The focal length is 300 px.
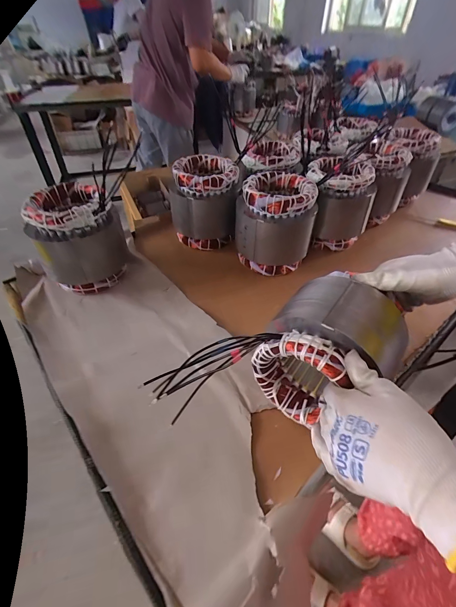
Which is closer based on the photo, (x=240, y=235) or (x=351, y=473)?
(x=351, y=473)

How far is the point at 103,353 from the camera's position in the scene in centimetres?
46.3

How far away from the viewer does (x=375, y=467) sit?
22.8 cm

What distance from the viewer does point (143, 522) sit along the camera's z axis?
0.994ft

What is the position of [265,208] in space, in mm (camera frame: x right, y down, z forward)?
(65, -166, 523)

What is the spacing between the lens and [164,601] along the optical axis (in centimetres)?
26.1

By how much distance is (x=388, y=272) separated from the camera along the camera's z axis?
342 mm

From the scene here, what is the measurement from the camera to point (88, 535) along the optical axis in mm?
1001

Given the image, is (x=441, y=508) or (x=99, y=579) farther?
(x=99, y=579)

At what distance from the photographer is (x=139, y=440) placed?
14.36 inches

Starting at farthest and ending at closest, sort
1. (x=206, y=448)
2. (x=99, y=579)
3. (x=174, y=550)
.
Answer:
(x=99, y=579) > (x=206, y=448) > (x=174, y=550)

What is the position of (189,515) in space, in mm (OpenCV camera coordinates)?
(-39, 219, 310)

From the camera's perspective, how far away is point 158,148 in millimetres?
2040

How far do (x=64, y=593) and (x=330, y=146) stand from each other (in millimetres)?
1489

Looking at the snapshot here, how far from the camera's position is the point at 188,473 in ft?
1.13

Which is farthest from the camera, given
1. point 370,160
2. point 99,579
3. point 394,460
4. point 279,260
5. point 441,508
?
point 99,579

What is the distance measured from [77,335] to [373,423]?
0.44 meters

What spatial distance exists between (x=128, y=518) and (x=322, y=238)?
1.907ft

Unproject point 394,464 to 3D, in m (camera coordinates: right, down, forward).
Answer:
(0.121, 0.117, 0.218)

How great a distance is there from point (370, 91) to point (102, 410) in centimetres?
220.2

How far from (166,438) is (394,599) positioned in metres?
0.54

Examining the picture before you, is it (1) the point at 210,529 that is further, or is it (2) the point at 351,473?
(1) the point at 210,529

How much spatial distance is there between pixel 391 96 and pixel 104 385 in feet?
7.50
